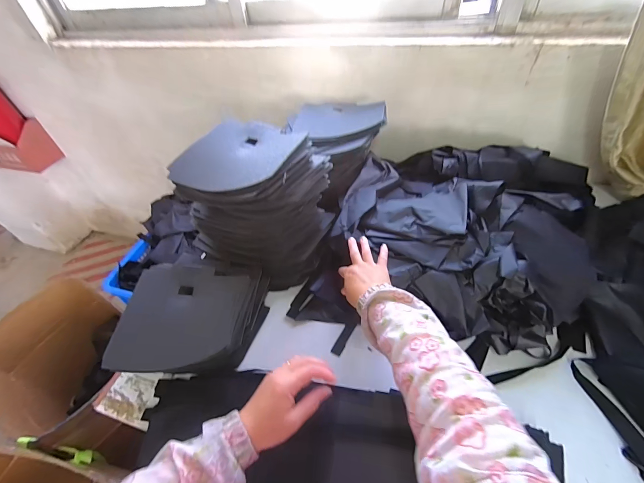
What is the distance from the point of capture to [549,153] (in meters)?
0.82

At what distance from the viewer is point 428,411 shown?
306 mm

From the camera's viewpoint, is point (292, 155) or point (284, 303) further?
point (284, 303)

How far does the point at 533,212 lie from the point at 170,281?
71.1cm

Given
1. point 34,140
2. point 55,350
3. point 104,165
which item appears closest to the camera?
point 55,350

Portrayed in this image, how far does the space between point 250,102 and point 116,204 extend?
3.900 ft

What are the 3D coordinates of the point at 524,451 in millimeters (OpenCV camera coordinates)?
(166, 173, 247)

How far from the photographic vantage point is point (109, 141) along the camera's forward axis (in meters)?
1.47

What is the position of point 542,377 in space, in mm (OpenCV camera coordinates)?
(382, 235, 521)

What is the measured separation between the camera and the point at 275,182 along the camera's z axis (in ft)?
1.62

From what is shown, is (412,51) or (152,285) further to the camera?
(412,51)

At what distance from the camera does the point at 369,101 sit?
0.85 metres

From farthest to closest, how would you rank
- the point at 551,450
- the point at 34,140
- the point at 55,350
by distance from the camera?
the point at 34,140, the point at 55,350, the point at 551,450

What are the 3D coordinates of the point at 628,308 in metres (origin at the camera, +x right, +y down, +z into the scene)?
(0.550, 0.121, 0.542)

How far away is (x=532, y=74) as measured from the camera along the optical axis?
0.72m

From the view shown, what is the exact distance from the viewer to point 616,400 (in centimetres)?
48.5

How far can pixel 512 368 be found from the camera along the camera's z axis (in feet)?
1.75

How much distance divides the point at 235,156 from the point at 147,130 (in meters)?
0.98

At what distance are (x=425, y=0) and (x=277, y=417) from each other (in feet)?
3.24

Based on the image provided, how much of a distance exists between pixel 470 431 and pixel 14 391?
4.804 feet

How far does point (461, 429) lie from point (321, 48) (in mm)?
875

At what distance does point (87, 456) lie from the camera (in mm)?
816
